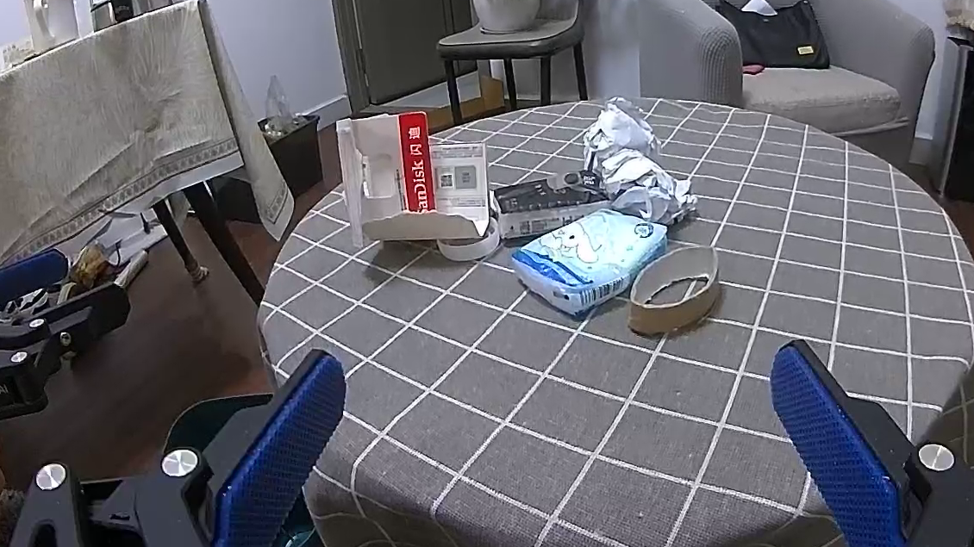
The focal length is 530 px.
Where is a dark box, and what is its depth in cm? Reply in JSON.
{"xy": [545, 202], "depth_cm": 33.4}
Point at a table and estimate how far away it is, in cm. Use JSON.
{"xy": [644, 434], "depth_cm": 19.2}
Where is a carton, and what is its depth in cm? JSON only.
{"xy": [407, 189], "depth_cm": 32.7}
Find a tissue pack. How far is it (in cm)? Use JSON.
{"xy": [588, 253], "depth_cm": 28.8}
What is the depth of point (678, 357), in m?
0.230
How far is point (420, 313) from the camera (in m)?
0.274
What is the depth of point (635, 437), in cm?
19.2
